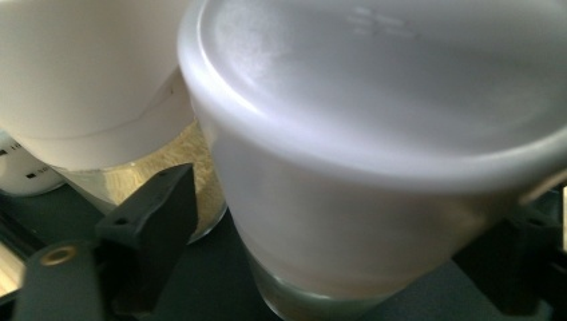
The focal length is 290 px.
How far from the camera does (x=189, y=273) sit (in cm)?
13.0

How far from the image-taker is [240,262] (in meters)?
0.143

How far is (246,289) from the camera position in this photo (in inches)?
4.96
